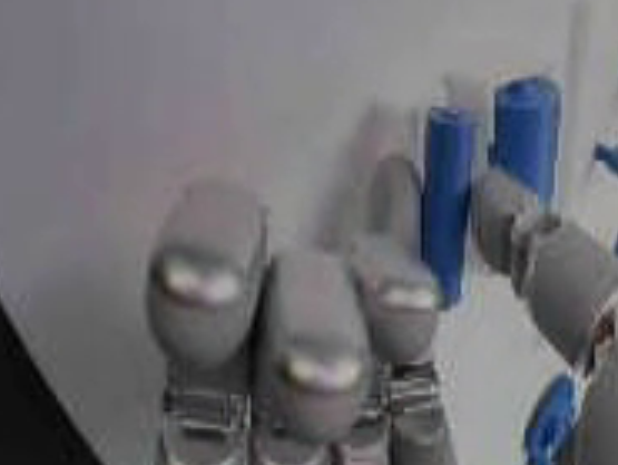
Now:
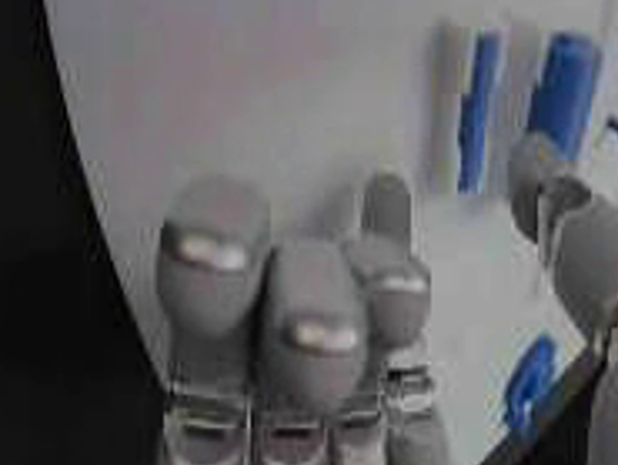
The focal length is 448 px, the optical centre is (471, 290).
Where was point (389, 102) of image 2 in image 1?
[332, 196]
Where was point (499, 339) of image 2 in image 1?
[504, 389]
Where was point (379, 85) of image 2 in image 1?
[317, 182]
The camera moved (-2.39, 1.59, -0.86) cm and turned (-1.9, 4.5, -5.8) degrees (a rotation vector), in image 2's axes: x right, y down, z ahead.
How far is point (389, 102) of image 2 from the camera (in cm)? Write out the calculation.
In image 1: (332, 196)
Lens distortion: too large to triangulate
Estimated depth ≈ 13.6 cm
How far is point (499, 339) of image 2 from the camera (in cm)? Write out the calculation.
In image 1: (504, 389)
Lens distortion: too large to triangulate
Estimated depth ≈ 28.8 cm
